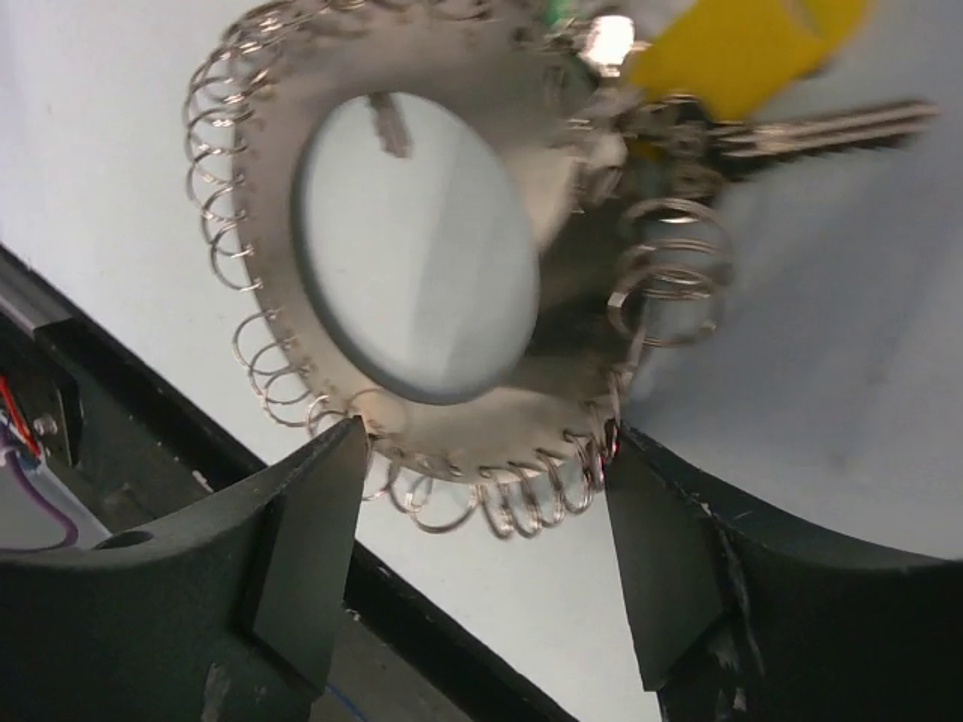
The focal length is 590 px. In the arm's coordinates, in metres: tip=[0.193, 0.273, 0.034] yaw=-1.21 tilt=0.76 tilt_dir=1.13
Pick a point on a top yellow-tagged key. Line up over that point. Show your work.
Top yellow-tagged key: at (730, 53)
Where the gripper would land: (517, 407)
Offset right in the picture ≈ 0.048 m
Offset up in the picture ≈ 0.084 m
Picture right, in the arm's axes = (cos(yaw), sin(yaw)) = (cos(-1.21), sin(-1.21)) = (0.353, -0.936)
Picture up, in the arm's axes = (-sin(yaw), cos(yaw)) = (0.936, 0.353)
Move = offset right × picture right + offset up × picture up = 0.048 × (0.353, -0.936) + 0.084 × (0.936, 0.353) = (0.096, -0.015) m
Goal = tip + move = (0.193, 0.273) + (0.096, -0.015) = (0.289, 0.258) m
Length of the move = √(0.096² + (-0.015)²) = 0.097 m
Already lined up (within 0.02 m)? 0.097 ≥ 0.02, so no
